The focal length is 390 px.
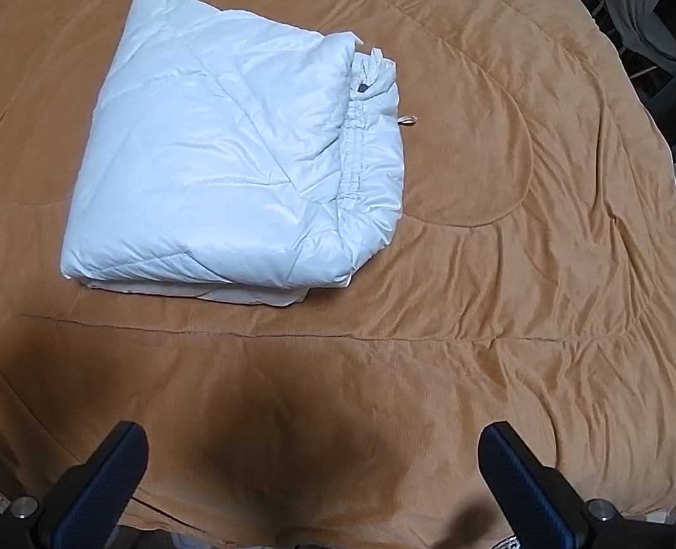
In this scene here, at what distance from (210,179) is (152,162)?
0.06m

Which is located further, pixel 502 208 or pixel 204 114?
pixel 502 208

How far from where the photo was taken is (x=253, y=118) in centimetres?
35.0

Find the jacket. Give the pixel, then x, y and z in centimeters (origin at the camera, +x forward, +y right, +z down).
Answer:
(233, 172), at (32.8, -9.0, -9.1)

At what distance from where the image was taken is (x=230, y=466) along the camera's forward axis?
1.011 ft

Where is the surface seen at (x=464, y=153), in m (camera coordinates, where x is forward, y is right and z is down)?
(0.471, 0.163, -0.157)

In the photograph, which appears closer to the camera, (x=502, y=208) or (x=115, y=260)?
(x=115, y=260)

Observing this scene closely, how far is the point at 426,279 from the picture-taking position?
40.8 cm

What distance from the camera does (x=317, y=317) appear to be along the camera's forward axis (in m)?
0.38

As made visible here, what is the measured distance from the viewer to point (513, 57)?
21.89 inches

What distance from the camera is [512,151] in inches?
19.05

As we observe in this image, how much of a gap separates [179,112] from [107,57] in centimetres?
28.2

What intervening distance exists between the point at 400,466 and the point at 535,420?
0.17m

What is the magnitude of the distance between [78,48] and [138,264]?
1.495ft

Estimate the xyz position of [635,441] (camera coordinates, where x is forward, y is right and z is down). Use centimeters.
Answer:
(37.6, 40.4, 20.7)

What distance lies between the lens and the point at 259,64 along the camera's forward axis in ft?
1.19

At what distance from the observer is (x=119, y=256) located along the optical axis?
30.7 centimetres
